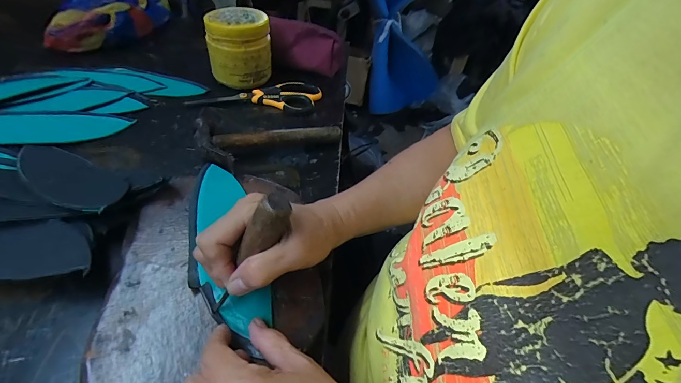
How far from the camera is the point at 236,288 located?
23.1 cm

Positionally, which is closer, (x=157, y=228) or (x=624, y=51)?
(x=624, y=51)

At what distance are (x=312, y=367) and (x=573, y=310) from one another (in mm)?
151

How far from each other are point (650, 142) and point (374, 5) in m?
1.559

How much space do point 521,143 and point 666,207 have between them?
0.079 m

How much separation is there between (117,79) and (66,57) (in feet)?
0.457

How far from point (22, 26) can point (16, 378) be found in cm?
77.0

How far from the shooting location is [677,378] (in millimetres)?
104

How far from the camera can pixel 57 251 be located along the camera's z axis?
27.6cm

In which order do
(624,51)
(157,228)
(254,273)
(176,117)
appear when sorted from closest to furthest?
(624,51)
(254,273)
(157,228)
(176,117)

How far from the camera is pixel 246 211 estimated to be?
24.0cm

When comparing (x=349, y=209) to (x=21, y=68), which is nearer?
(x=349, y=209)

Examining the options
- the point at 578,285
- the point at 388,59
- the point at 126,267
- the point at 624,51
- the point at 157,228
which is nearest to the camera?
the point at 578,285

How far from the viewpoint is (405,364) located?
22.1 centimetres

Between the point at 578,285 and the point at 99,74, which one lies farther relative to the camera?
the point at 99,74

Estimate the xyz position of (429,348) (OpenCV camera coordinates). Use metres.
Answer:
(0.052, 0.092, 0.191)

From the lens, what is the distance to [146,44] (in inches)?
24.22

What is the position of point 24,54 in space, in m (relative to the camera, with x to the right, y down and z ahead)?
(-0.530, -0.229, 0.545)

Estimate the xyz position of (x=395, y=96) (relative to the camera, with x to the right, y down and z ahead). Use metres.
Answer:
(0.294, -0.512, 1.754)

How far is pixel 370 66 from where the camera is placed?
157.6 centimetres

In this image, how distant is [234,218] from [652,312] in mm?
225

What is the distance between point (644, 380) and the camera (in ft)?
0.362

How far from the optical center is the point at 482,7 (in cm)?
139.5
